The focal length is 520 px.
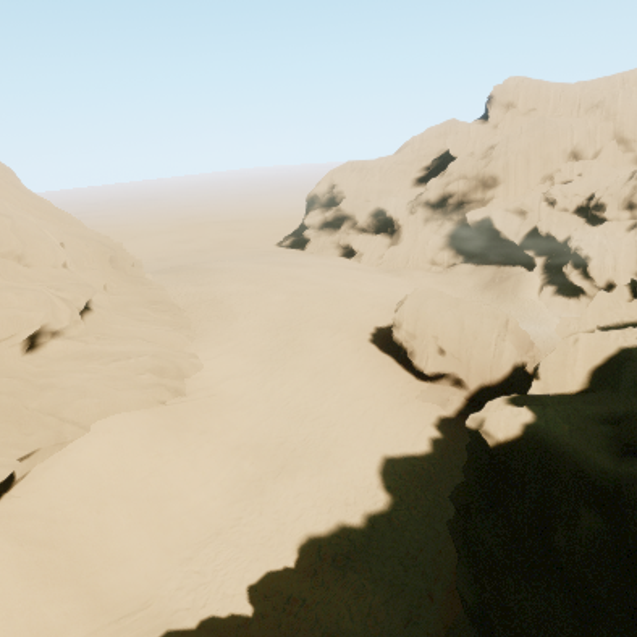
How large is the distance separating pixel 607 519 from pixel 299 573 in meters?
14.4

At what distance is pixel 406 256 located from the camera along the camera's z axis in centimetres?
7162

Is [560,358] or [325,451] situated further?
[325,451]

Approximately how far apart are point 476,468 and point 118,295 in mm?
29026

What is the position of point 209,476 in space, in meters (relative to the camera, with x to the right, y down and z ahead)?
(-5.00, 6.96, 24.71)

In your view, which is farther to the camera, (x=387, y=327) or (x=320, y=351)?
(x=387, y=327)

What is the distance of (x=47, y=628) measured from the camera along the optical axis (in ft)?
53.7

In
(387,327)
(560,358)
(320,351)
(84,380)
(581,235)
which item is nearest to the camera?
(560,358)

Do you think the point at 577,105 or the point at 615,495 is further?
the point at 577,105

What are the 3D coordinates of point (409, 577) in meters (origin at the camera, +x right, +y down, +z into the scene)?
(3.38, 9.50, 21.23)

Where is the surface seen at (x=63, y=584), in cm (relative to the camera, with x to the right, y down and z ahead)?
(-816, 831, 1770)

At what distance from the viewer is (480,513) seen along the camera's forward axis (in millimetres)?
11686

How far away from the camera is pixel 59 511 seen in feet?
63.5

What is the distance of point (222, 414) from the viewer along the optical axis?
2837 centimetres

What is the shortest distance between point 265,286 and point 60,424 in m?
27.6

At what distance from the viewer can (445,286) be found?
198 feet

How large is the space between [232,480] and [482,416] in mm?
16250

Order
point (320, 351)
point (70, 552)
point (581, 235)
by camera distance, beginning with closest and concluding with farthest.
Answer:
point (70, 552)
point (320, 351)
point (581, 235)

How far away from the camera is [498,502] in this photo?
443 inches

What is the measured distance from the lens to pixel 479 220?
217ft

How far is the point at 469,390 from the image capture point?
1340 inches

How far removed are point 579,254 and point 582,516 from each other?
4684cm

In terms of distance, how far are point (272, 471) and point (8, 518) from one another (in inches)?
449
